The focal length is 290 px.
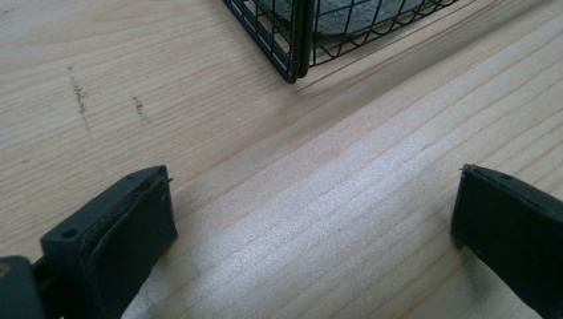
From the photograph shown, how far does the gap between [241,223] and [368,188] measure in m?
0.047

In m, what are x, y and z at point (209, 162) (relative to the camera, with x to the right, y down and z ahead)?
(-0.027, 0.001, 0.109)

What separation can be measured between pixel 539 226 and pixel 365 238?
4.6 cm

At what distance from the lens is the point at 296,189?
0.340 ft

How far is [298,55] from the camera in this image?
4.00 inches

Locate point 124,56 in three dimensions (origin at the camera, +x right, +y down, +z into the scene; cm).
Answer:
(-7.3, -4.8, 13.3)

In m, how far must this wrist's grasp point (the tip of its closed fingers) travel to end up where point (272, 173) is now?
0.015

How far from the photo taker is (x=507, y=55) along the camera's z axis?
13.1 cm

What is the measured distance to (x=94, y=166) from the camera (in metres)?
0.108

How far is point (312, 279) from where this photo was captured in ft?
0.296

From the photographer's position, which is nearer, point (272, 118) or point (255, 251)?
point (255, 251)

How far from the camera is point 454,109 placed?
0.388 ft

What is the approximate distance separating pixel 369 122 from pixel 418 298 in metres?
0.064

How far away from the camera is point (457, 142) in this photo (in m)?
0.111

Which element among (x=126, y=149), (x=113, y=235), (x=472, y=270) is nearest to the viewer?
(x=113, y=235)

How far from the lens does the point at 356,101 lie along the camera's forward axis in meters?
0.121

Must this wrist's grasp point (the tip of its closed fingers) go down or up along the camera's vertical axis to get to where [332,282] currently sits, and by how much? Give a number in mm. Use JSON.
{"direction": "down", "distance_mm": 31}

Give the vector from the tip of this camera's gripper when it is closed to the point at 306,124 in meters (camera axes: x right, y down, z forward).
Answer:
(0.000, -0.022, 0.002)

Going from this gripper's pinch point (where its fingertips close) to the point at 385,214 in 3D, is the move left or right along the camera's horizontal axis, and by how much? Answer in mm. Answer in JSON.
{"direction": "right", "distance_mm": 26}

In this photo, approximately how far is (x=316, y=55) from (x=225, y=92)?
0.045 metres

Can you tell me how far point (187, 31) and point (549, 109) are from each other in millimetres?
163

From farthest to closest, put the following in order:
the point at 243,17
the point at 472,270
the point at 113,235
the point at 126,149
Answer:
the point at 243,17 > the point at 126,149 > the point at 472,270 > the point at 113,235

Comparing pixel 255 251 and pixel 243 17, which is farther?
pixel 243 17

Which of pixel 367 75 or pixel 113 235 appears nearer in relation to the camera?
pixel 113 235

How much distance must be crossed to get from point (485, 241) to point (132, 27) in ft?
0.551

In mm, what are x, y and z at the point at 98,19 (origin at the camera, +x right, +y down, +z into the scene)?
(-92, -71, 144)

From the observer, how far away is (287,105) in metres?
0.120
